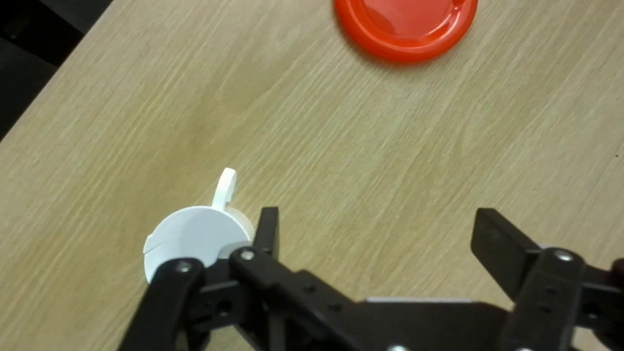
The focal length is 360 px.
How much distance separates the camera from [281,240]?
310mm

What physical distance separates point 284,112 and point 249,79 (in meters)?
0.041

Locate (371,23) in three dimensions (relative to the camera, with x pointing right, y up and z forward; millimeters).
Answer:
(52, 135, 314)

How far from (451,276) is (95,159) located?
326 millimetres

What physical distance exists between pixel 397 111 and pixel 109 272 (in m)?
0.283

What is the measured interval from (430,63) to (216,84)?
0.631 feet

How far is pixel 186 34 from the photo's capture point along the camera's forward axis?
30.8 cm

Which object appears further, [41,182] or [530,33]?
[530,33]

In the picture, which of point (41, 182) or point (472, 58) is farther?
point (472, 58)

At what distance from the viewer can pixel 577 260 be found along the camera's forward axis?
115 mm

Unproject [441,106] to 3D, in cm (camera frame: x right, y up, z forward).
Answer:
(11.8, 6.5, 32.6)

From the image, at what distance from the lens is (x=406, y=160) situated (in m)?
0.322

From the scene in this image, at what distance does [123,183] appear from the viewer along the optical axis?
302 mm

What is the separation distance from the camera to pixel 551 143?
335mm

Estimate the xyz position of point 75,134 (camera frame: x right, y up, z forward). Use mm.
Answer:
(-198, 36, 301)

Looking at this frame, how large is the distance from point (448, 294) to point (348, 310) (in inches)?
10.87

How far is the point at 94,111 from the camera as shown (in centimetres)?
30.2

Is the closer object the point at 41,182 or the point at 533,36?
the point at 41,182

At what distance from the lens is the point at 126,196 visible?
302 millimetres

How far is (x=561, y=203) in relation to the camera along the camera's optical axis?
0.335m
